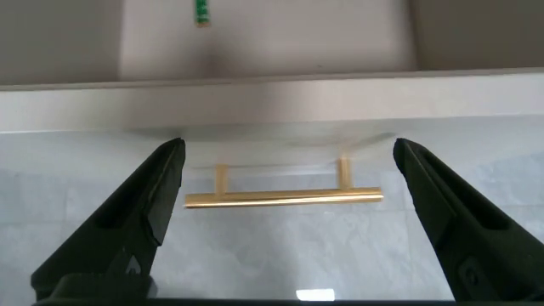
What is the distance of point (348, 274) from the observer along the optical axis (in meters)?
0.313

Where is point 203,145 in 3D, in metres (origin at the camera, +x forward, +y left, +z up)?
(0.153, 0.037, 0.003)

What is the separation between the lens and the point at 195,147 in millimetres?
156

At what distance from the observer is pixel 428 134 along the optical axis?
0.474 feet

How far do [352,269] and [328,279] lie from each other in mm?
30

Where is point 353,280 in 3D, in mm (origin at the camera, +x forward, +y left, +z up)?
(310, -94, -147)

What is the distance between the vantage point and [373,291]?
30.7 cm

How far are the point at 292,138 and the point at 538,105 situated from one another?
0.335 feet

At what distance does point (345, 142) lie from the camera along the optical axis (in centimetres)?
15.9

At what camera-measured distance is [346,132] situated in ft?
0.453

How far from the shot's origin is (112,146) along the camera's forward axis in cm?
14.6

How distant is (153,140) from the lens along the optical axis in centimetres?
13.8
